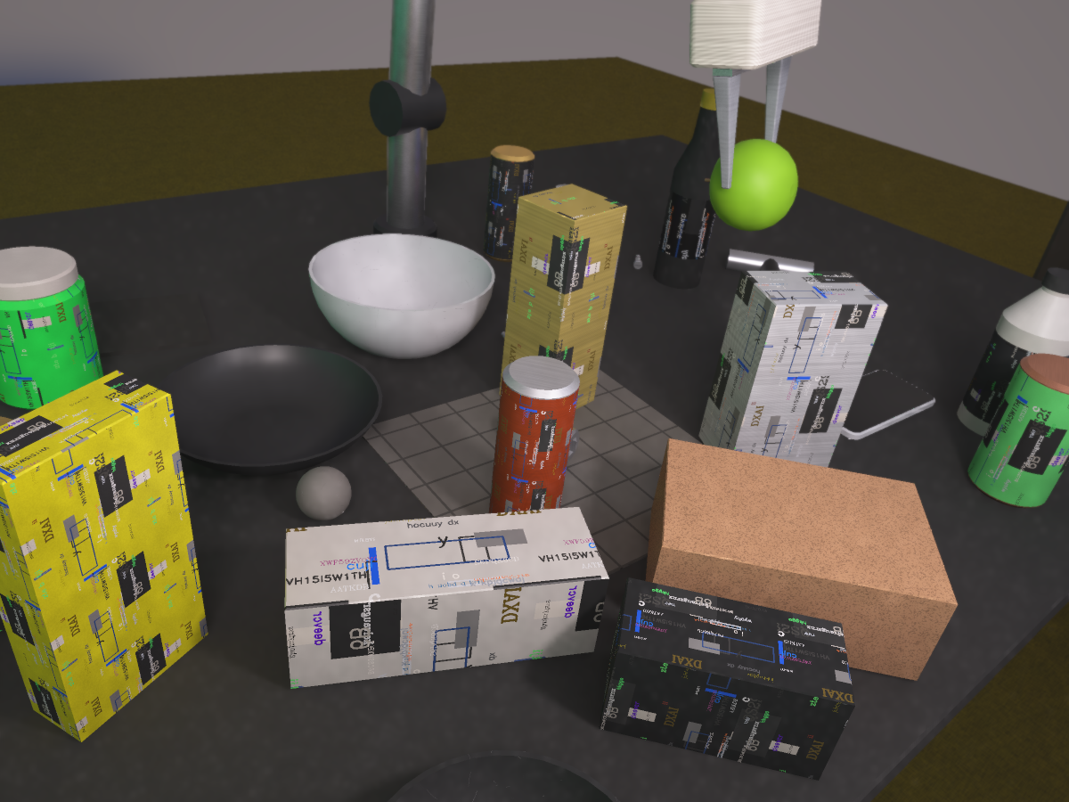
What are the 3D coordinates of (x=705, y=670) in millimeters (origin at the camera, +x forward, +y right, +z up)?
(448, 92, -146)

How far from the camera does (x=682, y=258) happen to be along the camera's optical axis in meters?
1.02

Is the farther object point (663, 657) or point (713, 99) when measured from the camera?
point (713, 99)

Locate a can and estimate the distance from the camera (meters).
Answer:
[1026, 435], 0.686 meters

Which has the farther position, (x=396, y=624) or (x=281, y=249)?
(x=281, y=249)

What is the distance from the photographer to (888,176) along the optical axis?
435.8 centimetres

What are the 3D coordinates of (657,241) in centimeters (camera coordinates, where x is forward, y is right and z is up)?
(116.8, 17.4, 22.5)

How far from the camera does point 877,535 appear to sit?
0.55 m

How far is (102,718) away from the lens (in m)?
0.46

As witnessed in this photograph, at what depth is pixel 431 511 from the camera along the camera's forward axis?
634 mm

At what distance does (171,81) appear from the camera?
14.591ft

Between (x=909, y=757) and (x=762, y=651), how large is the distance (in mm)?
143

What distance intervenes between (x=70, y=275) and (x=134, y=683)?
352 millimetres

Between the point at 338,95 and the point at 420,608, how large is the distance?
15.029 ft

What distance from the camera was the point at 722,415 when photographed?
71.1cm

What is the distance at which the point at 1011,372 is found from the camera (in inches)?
30.63

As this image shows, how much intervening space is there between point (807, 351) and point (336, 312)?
412mm
